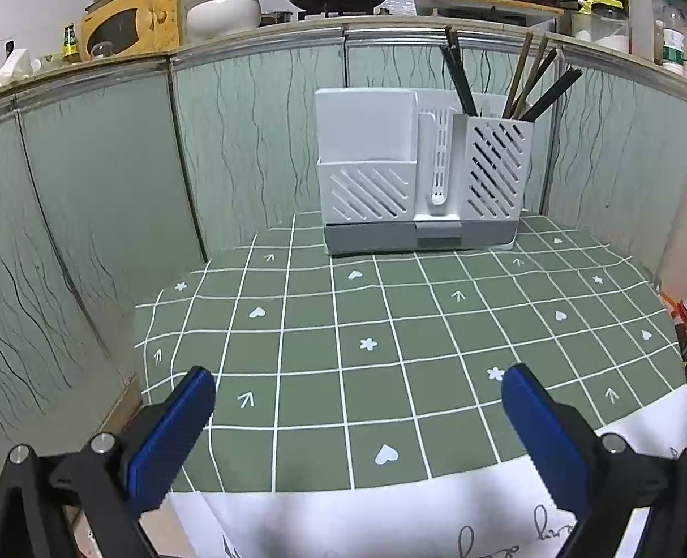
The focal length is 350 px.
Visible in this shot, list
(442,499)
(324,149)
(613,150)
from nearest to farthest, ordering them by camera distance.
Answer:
(442,499) < (324,149) < (613,150)

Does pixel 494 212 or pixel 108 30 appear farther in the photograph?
pixel 108 30

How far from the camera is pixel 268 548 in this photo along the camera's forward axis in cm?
15.4

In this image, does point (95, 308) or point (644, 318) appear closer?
point (644, 318)

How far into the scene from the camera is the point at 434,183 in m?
0.361

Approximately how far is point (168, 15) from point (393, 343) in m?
1.134

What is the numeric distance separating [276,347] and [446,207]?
0.242 meters

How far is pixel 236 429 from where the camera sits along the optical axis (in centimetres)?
22.0

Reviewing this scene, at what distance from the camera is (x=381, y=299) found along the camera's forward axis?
1.090ft

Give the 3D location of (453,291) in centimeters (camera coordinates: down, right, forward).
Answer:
(1.2, 10.9, 33.7)

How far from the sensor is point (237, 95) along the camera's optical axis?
0.697 m

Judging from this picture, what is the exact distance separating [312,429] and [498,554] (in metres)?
0.148

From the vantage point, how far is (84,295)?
55.3 centimetres

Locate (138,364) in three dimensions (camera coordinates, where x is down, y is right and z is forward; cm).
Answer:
(8.6, -20.6, 29.9)

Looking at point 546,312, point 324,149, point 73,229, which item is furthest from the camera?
point 73,229

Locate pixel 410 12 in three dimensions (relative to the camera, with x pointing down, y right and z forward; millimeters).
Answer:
(-939, 227, 949)

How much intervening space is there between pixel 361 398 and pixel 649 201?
860 mm

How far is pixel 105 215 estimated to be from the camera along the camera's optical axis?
59.5 centimetres

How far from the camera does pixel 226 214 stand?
2.926 ft

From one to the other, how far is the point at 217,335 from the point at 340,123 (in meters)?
0.245

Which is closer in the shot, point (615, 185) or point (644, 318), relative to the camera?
point (644, 318)

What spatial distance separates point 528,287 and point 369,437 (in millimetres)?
235

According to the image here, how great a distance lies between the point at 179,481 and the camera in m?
0.185
